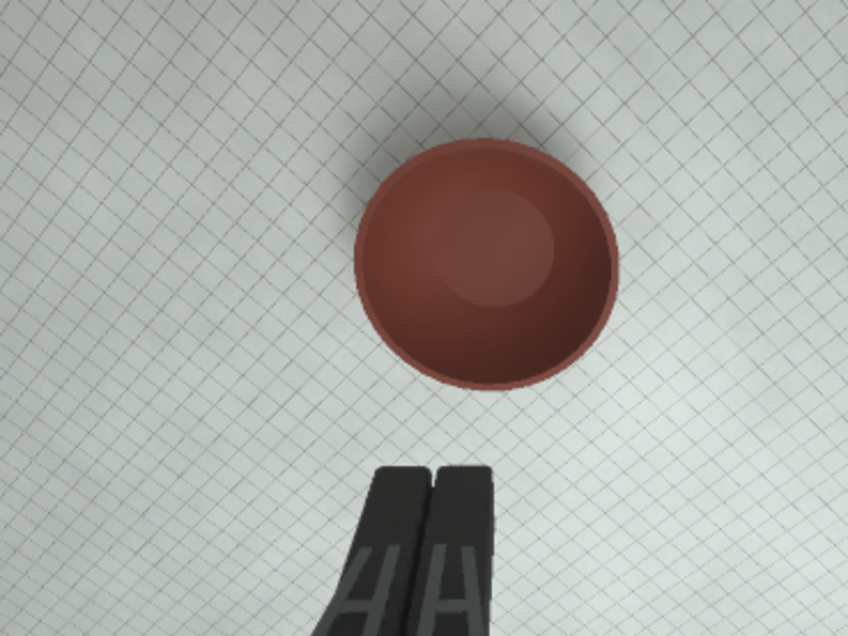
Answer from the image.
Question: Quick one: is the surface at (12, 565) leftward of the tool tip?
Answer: yes

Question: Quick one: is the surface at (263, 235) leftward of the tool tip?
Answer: yes

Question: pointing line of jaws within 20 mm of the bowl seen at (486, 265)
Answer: yes

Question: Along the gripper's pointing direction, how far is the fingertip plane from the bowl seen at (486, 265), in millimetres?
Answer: 145 mm.

